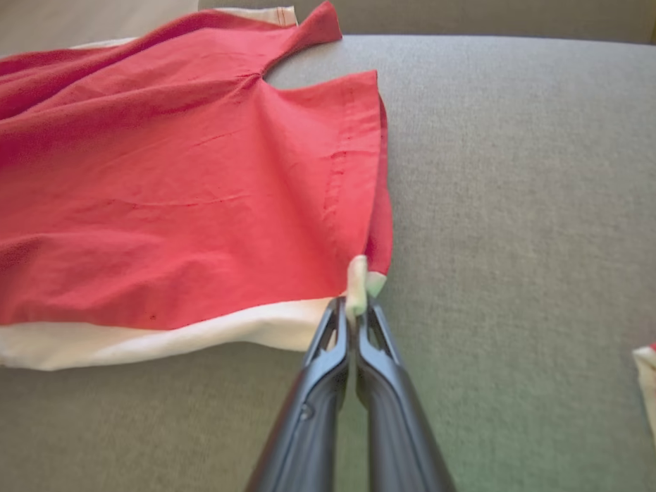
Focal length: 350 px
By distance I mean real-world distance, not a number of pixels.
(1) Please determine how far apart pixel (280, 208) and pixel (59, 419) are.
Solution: approx. 5.6 inches
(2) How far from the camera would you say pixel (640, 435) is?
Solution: approx. 4.2 inches
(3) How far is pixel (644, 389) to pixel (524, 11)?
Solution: approx. 16.4 inches
